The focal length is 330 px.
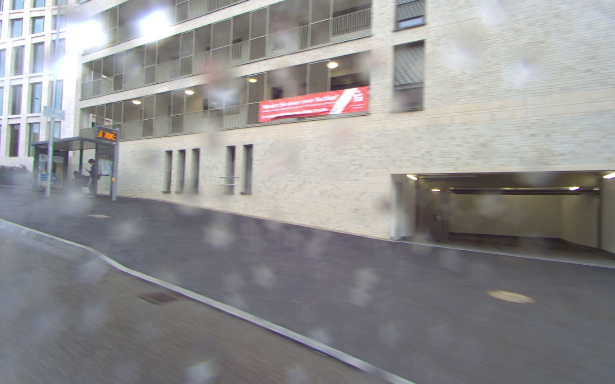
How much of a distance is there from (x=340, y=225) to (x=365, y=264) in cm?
494

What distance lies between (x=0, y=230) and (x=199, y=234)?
459cm

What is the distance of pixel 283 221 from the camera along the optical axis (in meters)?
13.9

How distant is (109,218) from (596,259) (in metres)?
16.0

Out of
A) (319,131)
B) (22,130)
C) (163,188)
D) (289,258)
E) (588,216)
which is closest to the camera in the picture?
(289,258)

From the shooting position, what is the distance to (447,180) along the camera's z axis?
15529 mm

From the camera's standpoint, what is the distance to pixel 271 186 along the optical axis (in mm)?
14355

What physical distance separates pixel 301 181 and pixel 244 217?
115 inches

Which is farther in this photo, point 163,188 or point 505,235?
point 505,235

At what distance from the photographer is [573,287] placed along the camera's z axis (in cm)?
676

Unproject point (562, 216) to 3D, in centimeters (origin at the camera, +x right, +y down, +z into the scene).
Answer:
(1504, 141, 1962)

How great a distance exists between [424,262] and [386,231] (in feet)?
11.3

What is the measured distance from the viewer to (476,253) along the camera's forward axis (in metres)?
10.0

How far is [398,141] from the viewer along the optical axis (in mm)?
11873

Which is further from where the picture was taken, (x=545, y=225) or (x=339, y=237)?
(x=545, y=225)

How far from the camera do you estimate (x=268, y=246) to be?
888 cm

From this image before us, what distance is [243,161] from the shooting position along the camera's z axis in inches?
600

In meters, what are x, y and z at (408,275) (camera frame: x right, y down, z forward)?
(2.13, 1.70, 6.99)

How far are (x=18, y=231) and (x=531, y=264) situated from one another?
1288 cm

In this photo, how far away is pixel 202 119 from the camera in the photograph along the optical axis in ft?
61.7

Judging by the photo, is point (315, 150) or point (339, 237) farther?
point (315, 150)

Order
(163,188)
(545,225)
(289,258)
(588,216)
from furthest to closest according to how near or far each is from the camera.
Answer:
1. (545,225)
2. (163,188)
3. (588,216)
4. (289,258)

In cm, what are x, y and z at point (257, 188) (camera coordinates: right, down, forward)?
(-224, -14, 1471)
